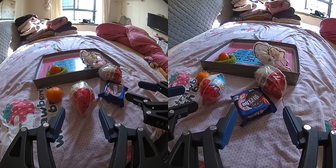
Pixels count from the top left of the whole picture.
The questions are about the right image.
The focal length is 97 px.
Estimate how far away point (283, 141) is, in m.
0.134
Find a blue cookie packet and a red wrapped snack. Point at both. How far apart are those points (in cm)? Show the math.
Blue cookie packet: at (253, 104), depth ≈ 16.4 cm
Red wrapped snack: at (211, 89), depth ≈ 16.1 cm
Offset across the image ≈ 8.2 cm
Depth offset = 16.4 - 16.1 = 0.3 cm
Distance = sqrt(offset across the image^2 + depth offset^2) = sqrt(8.2^2 + 0.3^2) = 8.2 cm
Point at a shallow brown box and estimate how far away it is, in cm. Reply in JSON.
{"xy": [295, 75], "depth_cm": 21.7}
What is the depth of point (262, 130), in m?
0.152
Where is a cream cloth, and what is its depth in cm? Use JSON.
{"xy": [271, 56], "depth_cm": 27.0}
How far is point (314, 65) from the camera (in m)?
0.307
